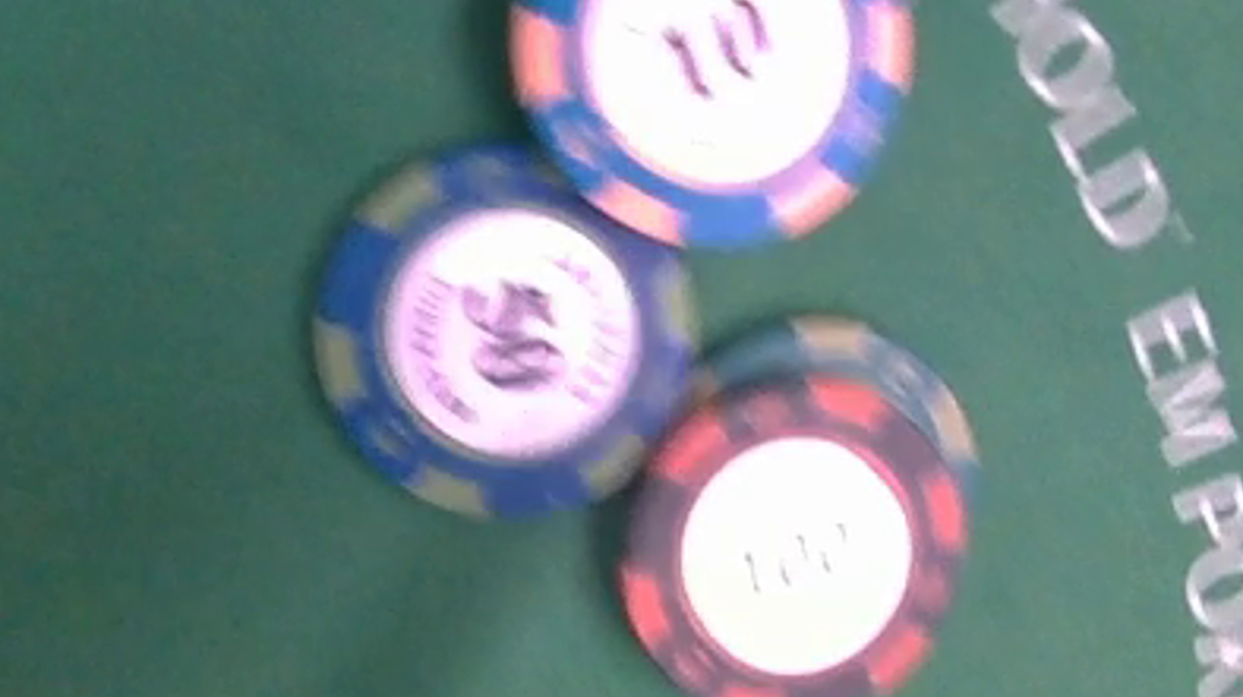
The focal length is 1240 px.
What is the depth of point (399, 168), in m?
0.131
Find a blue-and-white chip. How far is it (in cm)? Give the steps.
Position in the image: (506, 342)
Edge pixels: (344, 232), (649, 446)
Size in the image = √((649 - 344)² + (446 - 232)²) = 373 px
Actual size ≈ 4.0 cm
Distance = focal length × actual size / size in the image = 1240 × 4.0 / 373 = 13.3 cm
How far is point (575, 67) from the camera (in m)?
0.123
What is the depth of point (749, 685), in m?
0.141
